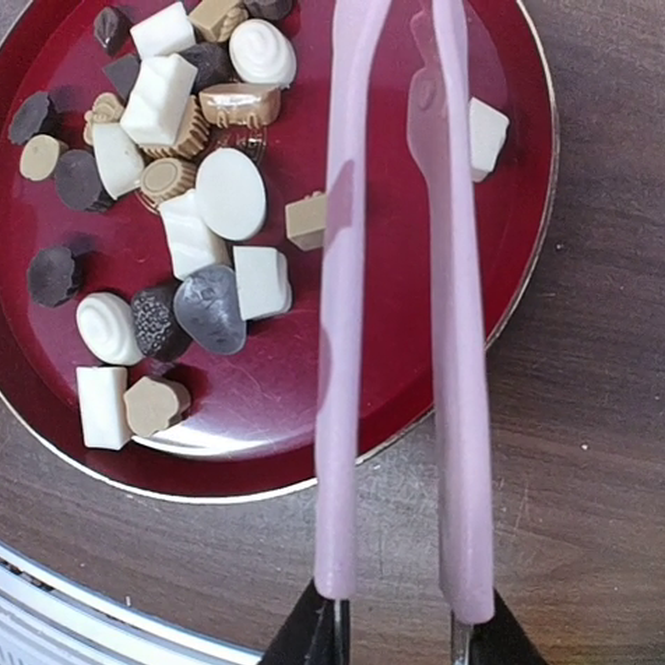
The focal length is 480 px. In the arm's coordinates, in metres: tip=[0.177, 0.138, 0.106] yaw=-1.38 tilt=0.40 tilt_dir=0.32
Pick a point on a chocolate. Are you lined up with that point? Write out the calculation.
Chocolate: pixel (229, 193)
Where the gripper would land: (412, 458)
Gap right in the picture ≈ -0.068 m
Gap up in the picture ≈ 0.108 m
Picture right, in the arm's axes = (cos(yaw), sin(yaw)) = (cos(-1.38), sin(-1.38)) = (0.190, -0.982)
Picture up, in the arm's axes = (-sin(yaw), cos(yaw)) = (0.982, 0.190)
Move = gap right × picture right + gap up × picture up = -0.068 × (0.190, -0.982) + 0.108 × (0.982, 0.190) = (0.093, 0.087) m
New position = tip + move = (0.177, 0.138) + (0.093, 0.087) = (0.270, 0.225) m
Distance to move = √(0.093² + 0.087²) = 0.127 m
Lined up (within 0.02 m)? 0.127 ≥ 0.02, so no
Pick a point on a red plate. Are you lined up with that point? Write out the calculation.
Red plate: pixel (295, 398)
Where the gripper would land: (412, 458)
Gap right in the picture ≈ -0.047 m
Gap up in the picture ≈ 0.026 m
Picture right, in the arm's axes = (cos(yaw), sin(yaw)) = (cos(-1.38), sin(-1.38)) = (0.190, -0.982)
Picture up, in the arm's axes = (-sin(yaw), cos(yaw)) = (0.982, 0.190)
Move = gap right × picture right + gap up × picture up = -0.047 × (0.190, -0.982) + 0.026 × (0.982, 0.190) = (0.017, 0.051) m
New position = tip + move = (0.177, 0.138) + (0.017, 0.051) = (0.194, 0.189) m
Distance to move = √(0.017² + 0.051²) = 0.054 m
Lined up (within 0.02 m)? 0.054 ≥ 0.02, so no
